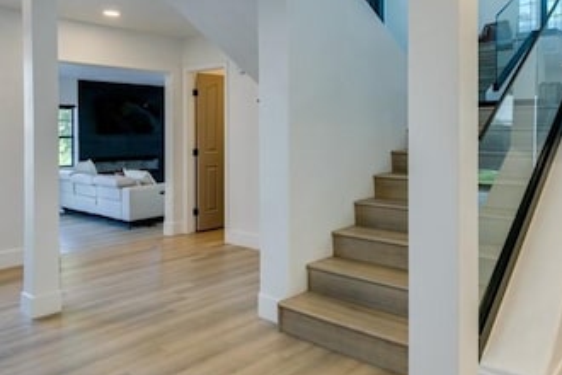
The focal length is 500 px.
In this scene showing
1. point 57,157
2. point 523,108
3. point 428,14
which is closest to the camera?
point 428,14

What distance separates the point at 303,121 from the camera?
11.7 ft

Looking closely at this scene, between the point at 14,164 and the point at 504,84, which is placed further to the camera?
the point at 14,164

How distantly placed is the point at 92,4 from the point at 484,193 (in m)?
4.15

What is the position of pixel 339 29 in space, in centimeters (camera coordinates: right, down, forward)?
(47, -126, 382)

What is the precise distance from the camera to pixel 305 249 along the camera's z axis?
3712 mm

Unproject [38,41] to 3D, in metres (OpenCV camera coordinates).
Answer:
(-1.74, -1.07, 3.62)

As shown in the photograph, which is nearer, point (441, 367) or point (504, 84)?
point (441, 367)

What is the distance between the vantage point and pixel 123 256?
5674 millimetres

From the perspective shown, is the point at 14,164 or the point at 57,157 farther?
the point at 14,164

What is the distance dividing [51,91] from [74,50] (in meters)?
2.19

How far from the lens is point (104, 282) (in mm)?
4720

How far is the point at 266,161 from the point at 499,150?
161 cm

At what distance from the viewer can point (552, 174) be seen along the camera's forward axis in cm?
331

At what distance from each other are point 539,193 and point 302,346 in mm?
1836

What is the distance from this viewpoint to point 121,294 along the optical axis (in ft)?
14.3

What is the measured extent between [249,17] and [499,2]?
14.4 ft

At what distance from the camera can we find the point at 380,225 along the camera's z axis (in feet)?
12.8

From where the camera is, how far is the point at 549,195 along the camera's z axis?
3.17 metres

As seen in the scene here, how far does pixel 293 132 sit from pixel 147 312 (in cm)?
174

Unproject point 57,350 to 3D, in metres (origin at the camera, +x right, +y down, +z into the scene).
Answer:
(-1.37, 0.99, 3.33)

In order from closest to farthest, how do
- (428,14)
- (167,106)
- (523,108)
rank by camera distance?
(428,14) → (523,108) → (167,106)

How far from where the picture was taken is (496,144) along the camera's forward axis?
2834 millimetres
